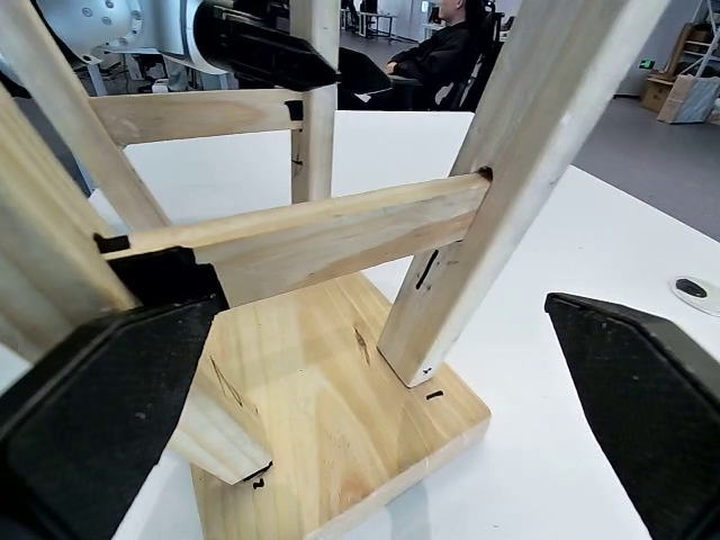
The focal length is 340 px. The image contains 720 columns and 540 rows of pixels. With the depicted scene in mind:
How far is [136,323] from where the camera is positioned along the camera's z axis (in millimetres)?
66

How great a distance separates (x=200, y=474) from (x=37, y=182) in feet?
0.472

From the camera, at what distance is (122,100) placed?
0.201m

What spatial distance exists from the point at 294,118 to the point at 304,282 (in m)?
0.181

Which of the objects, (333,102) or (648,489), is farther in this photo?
(333,102)

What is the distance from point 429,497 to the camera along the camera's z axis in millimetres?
174

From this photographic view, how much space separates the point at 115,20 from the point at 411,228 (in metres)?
0.291

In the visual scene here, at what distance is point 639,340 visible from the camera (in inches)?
2.57

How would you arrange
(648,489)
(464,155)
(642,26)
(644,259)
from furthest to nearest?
(644,259) > (464,155) > (642,26) > (648,489)

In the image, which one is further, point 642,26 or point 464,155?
point 464,155

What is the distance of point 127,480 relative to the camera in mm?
64

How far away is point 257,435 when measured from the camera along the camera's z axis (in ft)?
0.484

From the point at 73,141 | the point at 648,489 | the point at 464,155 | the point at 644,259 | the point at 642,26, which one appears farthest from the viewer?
the point at 644,259

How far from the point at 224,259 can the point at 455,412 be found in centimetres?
15.2

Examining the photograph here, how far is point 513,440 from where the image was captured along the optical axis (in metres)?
0.200

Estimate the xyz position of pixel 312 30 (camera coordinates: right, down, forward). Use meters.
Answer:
(-0.038, -0.156, 0.210)

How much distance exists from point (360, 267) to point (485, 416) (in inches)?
4.77

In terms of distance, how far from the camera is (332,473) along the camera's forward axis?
0.161m

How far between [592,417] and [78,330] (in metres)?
0.110

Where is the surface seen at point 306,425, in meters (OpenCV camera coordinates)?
(-0.035, 0.073, 0.179)

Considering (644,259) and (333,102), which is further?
(644,259)

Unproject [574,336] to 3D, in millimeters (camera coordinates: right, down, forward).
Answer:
(51, 13, 88)

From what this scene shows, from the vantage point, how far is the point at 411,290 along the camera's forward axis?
0.179m
